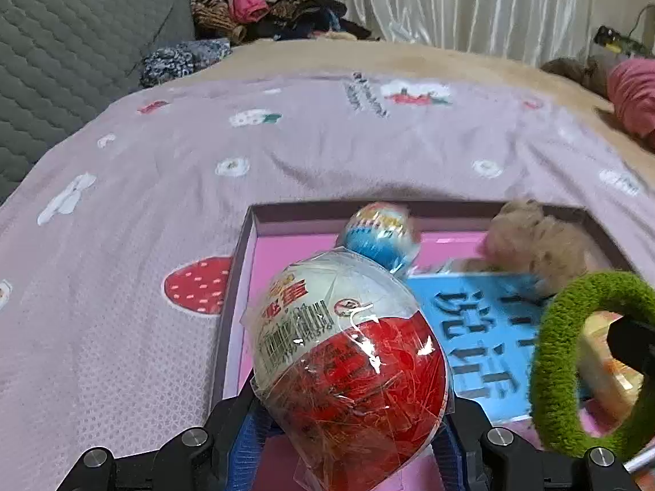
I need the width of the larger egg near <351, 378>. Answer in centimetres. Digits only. 4.6
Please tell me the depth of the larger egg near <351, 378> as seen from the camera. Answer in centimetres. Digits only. 7.6
